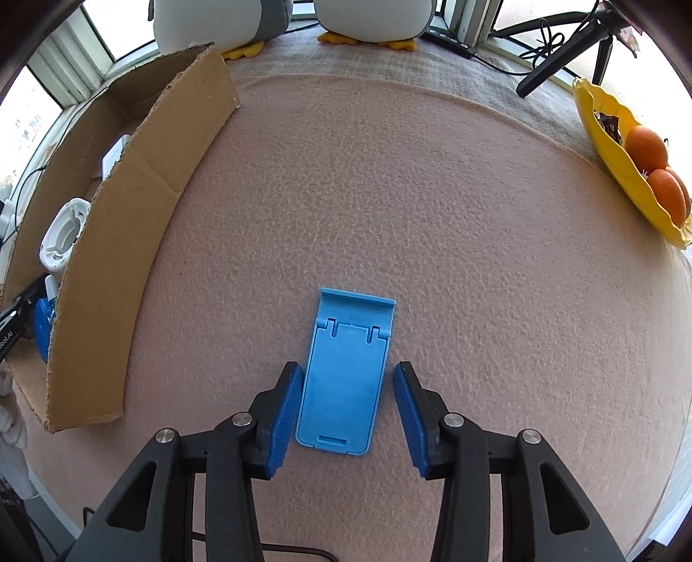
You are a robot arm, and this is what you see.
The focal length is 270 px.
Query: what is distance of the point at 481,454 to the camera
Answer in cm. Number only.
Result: 5.9
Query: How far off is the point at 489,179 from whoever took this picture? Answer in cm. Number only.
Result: 14.5
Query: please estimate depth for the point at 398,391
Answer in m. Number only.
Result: 0.108
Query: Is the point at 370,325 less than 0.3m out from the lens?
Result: yes
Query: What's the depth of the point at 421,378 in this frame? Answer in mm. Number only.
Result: 124
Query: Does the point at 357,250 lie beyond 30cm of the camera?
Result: no
